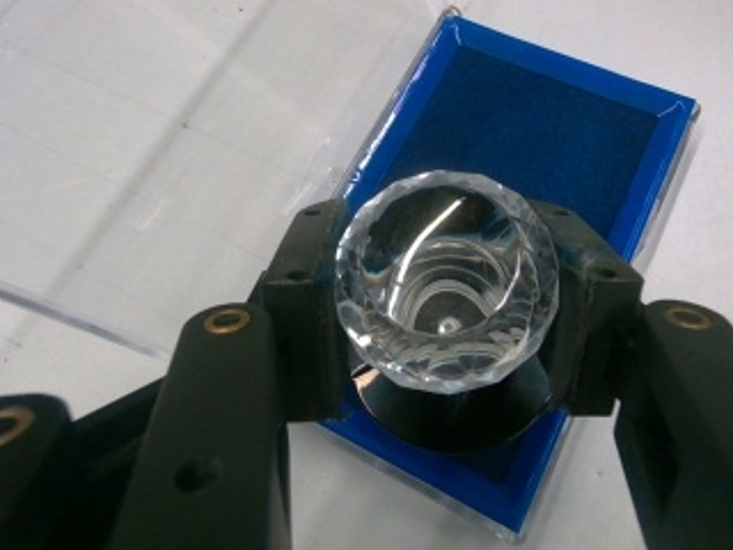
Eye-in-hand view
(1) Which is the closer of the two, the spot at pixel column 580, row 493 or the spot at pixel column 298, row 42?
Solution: the spot at pixel column 580, row 493
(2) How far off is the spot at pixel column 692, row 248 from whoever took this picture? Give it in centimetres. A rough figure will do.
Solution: 14 centimeters
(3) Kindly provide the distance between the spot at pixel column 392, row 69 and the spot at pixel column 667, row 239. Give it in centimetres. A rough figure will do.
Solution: 11 centimeters
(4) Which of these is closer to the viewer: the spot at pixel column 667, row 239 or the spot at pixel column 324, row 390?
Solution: the spot at pixel column 324, row 390
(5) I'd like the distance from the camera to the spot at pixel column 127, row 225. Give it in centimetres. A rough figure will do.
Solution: 17 centimeters
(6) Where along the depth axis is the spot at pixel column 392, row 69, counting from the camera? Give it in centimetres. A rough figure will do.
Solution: 18 centimeters
